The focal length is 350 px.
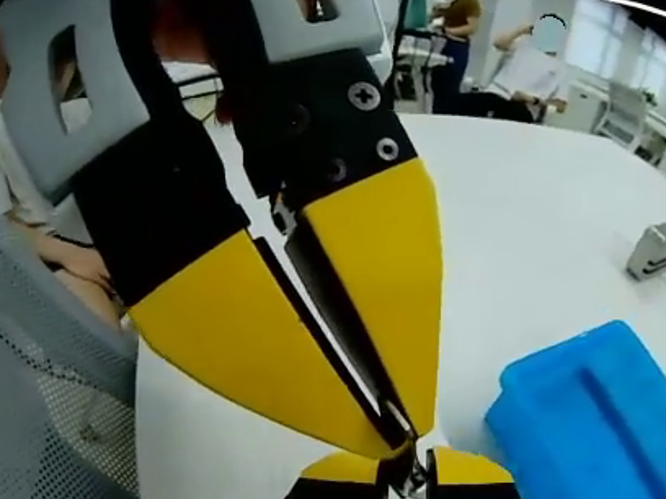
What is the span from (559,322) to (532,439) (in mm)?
150

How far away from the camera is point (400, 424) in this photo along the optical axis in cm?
6.1

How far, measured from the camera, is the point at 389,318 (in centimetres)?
5.5

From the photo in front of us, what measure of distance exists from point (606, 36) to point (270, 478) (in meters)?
5.22

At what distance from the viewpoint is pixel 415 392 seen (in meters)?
0.06

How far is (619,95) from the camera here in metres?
1.68

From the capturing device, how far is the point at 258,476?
0.545ft

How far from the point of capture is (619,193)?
1.550 ft

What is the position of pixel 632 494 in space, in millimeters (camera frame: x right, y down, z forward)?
(193, 167, 119)

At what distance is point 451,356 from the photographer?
0.23 m

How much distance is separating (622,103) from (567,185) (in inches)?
88.43

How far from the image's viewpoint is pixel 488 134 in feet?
2.03

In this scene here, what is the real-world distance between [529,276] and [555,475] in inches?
8.44

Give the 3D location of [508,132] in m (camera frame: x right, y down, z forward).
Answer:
(0.362, -0.260, 0.641)

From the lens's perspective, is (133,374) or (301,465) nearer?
(301,465)

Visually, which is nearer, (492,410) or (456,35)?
(492,410)

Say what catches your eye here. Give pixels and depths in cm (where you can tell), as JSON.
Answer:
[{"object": "tweezers", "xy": [343, 336]}, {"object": "blue container", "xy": [608, 452], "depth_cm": 15.0}]

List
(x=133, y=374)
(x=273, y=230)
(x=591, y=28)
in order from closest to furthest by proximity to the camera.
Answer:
(x=133, y=374) → (x=273, y=230) → (x=591, y=28)
